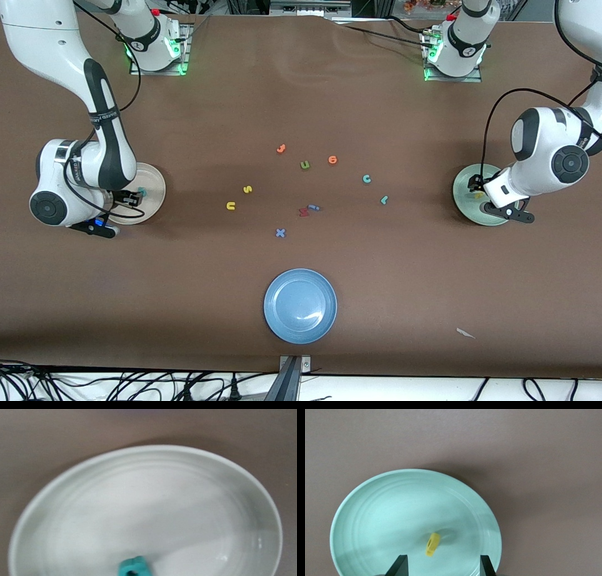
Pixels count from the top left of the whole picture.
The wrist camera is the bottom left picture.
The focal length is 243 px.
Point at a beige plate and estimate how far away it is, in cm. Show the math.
Location: (161, 504)
Opposite edges: (8, 565), (282, 533)
Size in the image = sqrt((282 - 8)^2 + (565 - 533)^2) = 276 px
Actual size: about 19.0 cm
Depth = focal length * actual size / size in the image = 243 * 19.0 / 276 = 16.7 cm
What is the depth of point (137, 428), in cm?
15.2
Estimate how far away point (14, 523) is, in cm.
17.0
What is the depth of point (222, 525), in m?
0.195
